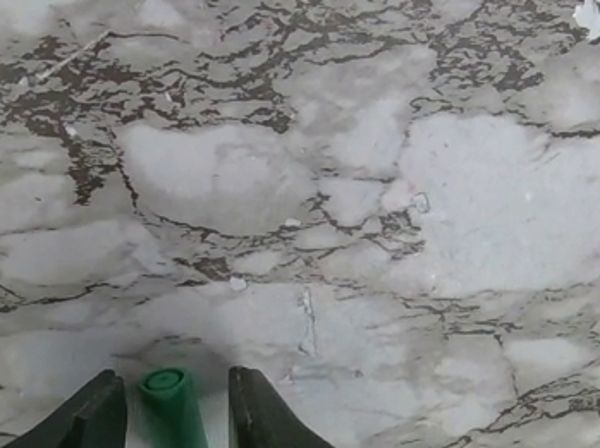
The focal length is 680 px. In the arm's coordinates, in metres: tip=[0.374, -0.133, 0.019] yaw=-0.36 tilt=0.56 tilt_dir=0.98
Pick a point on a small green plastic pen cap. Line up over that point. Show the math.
Small green plastic pen cap: pixel (169, 400)
Where the gripper would land: (174, 382)
Error right in the image ≈ -0.002 m
Error up in the image ≈ -0.002 m
Image right, in the arm's axes = (cos(yaw), sin(yaw)) = (cos(-0.36), sin(-0.36)) = (0.936, -0.352)
Image up, in the arm's axes = (-sin(yaw), cos(yaw)) = (0.352, 0.936)
Move = error right · image right + error up · image up = -0.002 · (0.936, -0.352) + (-0.002) · (0.352, 0.936) = (-0.003, -0.001) m
Target = tip + move = (0.374, -0.133) + (-0.003, -0.001) = (0.371, -0.134) m
Length of the move = √((-0.003)² + (-0.001)²) = 0.003 m
Lined up before moving (within 0.02 m)? 0.003 < 0.02, so yes
